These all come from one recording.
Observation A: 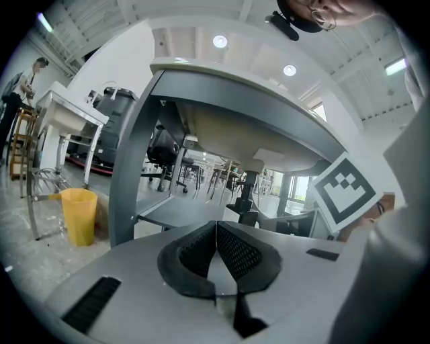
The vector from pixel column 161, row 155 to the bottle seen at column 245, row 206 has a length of 42.5 inches.
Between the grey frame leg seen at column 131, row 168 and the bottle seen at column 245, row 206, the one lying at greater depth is the bottle.
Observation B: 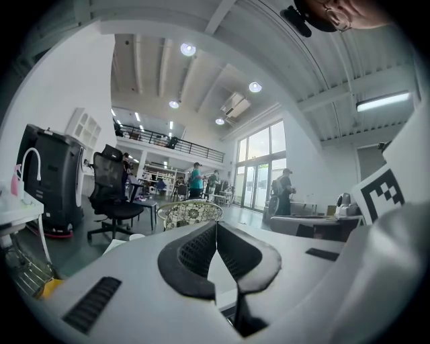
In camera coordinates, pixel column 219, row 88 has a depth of 162.7 inches.
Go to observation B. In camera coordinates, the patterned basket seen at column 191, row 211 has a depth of 24.2 inches.
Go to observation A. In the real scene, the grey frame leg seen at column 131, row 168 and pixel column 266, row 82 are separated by 12.4 inches, point to point.
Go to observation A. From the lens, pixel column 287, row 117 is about 6.7 inches away.
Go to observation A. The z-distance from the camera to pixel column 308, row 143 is 7.2 inches.
